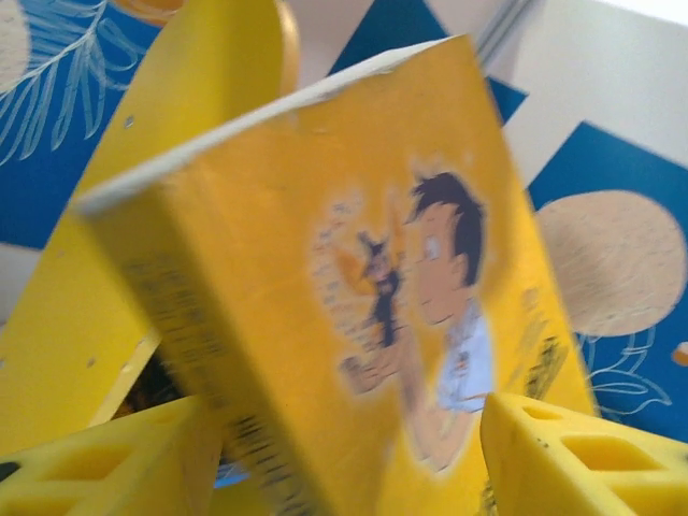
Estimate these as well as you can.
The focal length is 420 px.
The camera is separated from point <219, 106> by 0.257 m.
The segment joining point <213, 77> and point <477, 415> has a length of 0.248 m.
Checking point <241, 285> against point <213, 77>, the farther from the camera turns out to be point <213, 77>.
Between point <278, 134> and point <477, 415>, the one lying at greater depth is point <477, 415>.
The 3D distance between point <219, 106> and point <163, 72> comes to 0.098 m.
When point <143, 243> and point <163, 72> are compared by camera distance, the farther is point <163, 72>.
